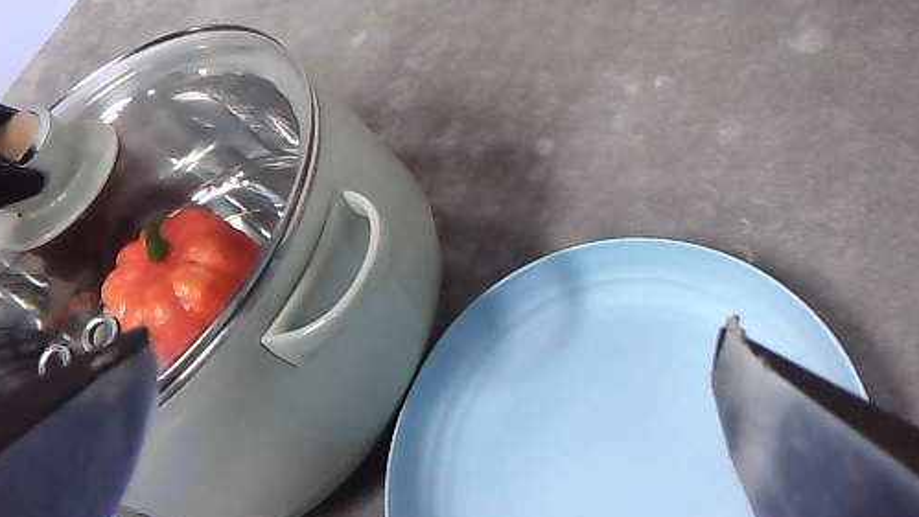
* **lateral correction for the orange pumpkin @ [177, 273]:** Left.
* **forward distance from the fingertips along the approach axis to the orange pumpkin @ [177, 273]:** 24 cm.
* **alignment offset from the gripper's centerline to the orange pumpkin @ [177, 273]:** 12 cm left and 11 cm down.
